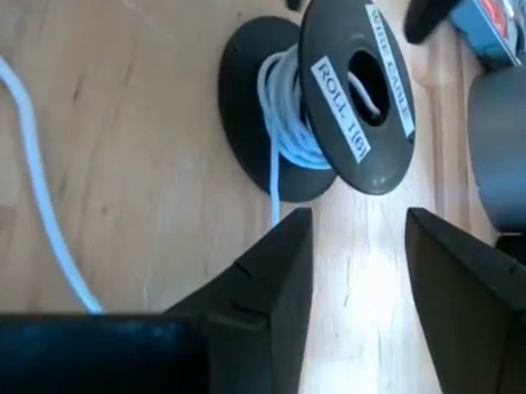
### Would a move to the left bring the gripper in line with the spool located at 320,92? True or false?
True

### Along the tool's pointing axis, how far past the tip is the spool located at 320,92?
0.7 in

